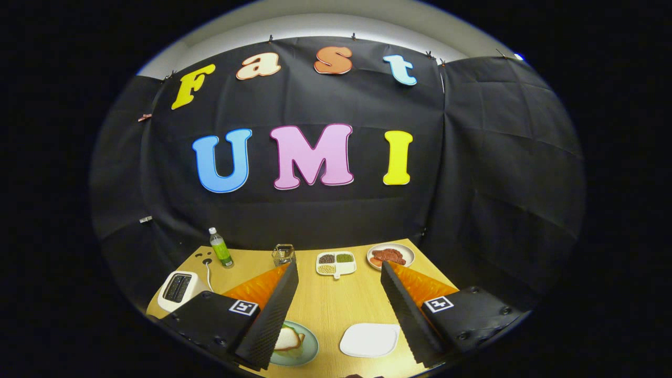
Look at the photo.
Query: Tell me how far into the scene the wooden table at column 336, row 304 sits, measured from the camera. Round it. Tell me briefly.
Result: Approximately 0.43 m.
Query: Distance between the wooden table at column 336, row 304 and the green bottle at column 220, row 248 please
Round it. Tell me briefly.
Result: 0.51 m
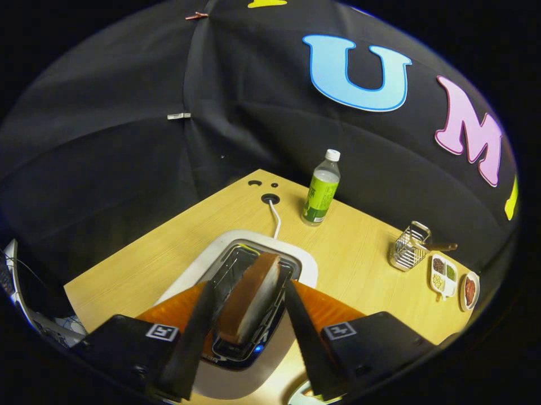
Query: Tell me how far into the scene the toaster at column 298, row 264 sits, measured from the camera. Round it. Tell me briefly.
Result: Approximately 0.18 m.
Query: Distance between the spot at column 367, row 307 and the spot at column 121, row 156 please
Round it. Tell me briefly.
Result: 0.84 m
